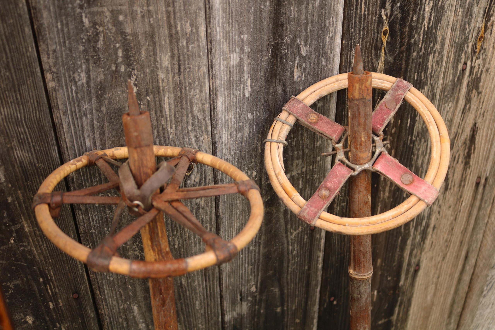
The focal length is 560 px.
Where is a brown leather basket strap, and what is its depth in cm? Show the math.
Position in the image: (69, 199)
Endpoints: (32, 200), (119, 199)
Size in pixels = √((119 − 32)² + (200 − 199)²) = 87 px
Real size ≈ 7.6 cm
Depth = focal length × real size / size in pixels = 560 × 7.6 / 87 = 48.9 cm
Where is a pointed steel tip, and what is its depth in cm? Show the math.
Position in the image: (132, 100)
Endpoints: (128, 80), (134, 115)
Size in pixels = √((134 − 128)² + (115 − 80)²) = 36 px
Real size ≈ 3.0 cm
Depth = focal length × real size / size in pixels = 560 × 3.0 / 36 = 46.7 cm
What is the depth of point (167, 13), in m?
0.546
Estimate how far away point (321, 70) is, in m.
0.623
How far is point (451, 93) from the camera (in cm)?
68.2
